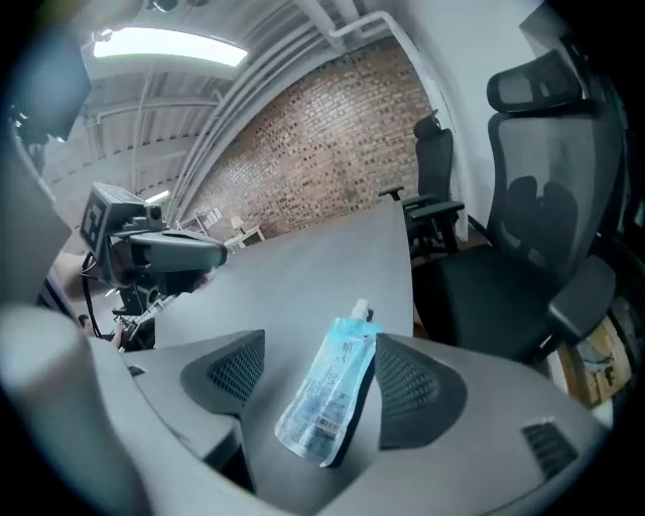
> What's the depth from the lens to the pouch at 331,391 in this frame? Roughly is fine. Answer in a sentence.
The pouch at 331,391 has a depth from the camera of 11 cm.
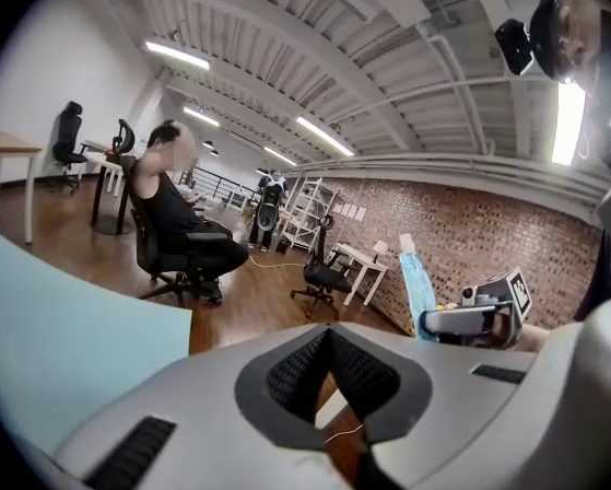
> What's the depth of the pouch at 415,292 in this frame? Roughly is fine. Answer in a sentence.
The pouch at 415,292 has a depth from the camera of 16 cm.
